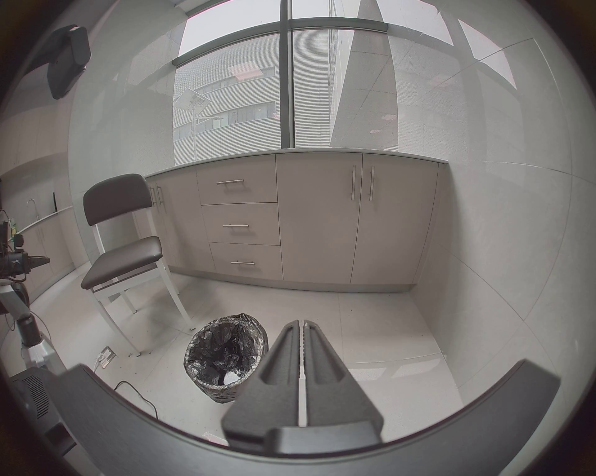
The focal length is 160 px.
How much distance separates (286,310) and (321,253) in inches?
14.71

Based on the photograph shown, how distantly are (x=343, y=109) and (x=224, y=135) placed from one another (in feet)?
3.178

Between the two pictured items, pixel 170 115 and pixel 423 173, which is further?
pixel 170 115

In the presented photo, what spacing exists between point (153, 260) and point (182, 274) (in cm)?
78.5

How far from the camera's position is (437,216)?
0.641 meters

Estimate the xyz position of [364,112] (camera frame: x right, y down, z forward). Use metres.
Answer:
(0.471, -0.912, 0.921)

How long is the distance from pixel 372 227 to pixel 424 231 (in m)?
0.285

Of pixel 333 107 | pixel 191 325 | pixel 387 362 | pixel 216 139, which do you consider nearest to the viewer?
pixel 387 362

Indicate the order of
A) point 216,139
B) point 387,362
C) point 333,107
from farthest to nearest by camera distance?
point 216,139 > point 333,107 > point 387,362

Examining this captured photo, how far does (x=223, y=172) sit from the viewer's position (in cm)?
71.2

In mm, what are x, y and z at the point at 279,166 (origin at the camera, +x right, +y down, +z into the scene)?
(-86, -321, 675)

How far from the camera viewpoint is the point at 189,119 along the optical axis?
1.099 meters

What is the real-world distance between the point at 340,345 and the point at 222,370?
19.48 inches

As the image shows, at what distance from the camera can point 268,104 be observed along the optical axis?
3.289 feet

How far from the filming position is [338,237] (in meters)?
0.766

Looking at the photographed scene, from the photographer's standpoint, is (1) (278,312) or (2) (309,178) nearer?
(2) (309,178)

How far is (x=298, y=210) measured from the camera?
742mm

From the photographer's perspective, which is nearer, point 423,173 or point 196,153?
point 423,173

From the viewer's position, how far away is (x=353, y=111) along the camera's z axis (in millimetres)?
932

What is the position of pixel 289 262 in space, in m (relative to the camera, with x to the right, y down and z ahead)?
(-0.049, 0.128, 0.861)

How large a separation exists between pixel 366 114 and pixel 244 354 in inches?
59.39

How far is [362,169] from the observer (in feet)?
2.074

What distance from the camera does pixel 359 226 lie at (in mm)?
730
